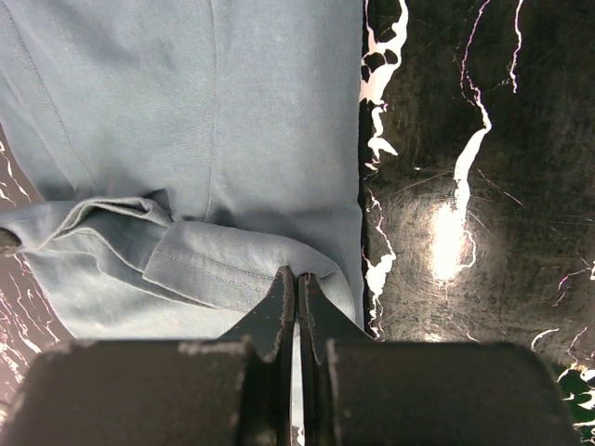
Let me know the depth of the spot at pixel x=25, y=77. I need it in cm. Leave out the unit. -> 23.5
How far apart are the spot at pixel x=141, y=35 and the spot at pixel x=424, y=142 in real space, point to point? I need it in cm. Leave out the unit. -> 15.4
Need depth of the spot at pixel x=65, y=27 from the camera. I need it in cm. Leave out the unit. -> 20.1
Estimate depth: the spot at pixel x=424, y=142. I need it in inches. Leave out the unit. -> 6.1
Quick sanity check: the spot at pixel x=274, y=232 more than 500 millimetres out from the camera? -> no
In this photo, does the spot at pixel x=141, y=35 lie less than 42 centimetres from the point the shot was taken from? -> yes
